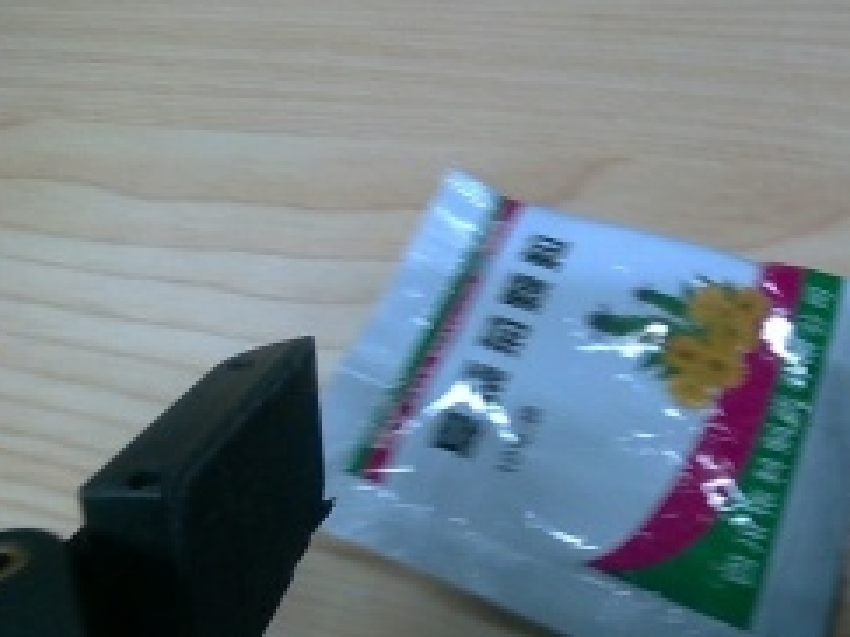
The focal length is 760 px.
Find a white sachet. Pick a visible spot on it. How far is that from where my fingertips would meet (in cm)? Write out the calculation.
Where the fingertips would meet: pixel (583, 397), depth ≈ 11.2 cm
White sachet: pixel (606, 442), depth ≈ 11.8 cm
Forward = object depth − fingertip depth = 11.8 − 11.2 = 0.6 cm
Right of the fingertips ≈ 0.4 cm
Down from the fingertips ≈ 0.7 cm
Straight-line distance = √(forward² + right² + down²) = √(0.6² + 0.4² + 0.7²) = 1.0 cm
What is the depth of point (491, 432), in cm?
12.1
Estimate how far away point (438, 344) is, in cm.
13.0
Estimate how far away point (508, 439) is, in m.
0.120
